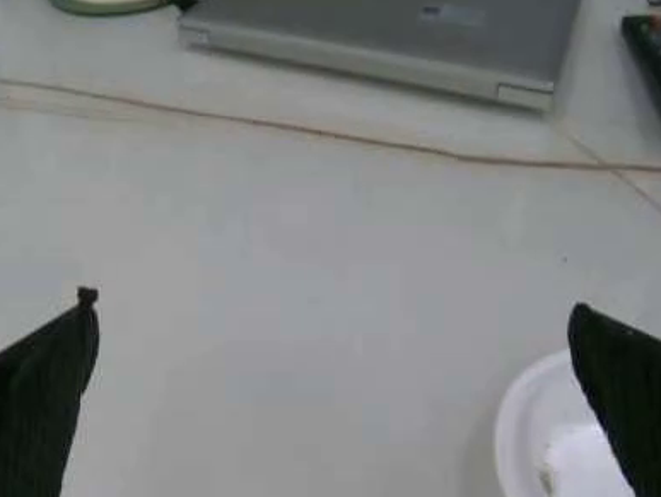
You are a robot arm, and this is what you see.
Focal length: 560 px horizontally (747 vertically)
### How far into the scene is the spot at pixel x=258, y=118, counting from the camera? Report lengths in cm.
40.2 cm

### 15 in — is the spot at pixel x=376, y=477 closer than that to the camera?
yes

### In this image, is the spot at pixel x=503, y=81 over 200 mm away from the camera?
yes

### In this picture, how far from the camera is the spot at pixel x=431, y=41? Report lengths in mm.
425 mm

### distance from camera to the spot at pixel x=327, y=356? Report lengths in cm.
25.9 cm

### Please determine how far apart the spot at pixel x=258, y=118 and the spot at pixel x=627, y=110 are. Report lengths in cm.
24.7 cm

